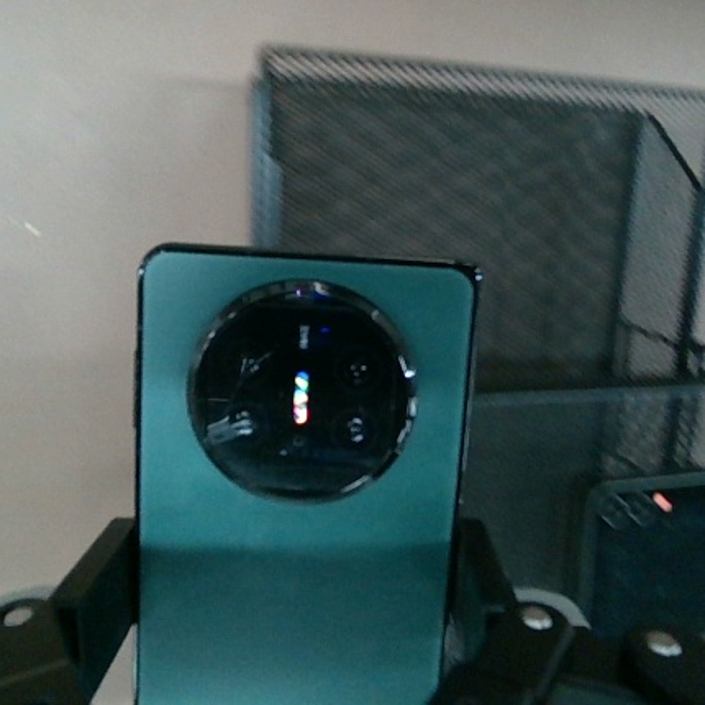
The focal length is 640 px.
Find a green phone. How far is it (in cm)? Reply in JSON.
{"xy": [304, 476], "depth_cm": 13.0}
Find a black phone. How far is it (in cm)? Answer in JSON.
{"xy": [653, 550], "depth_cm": 30.9}
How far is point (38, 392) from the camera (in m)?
0.34
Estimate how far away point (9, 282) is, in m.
0.33
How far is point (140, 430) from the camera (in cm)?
13.3
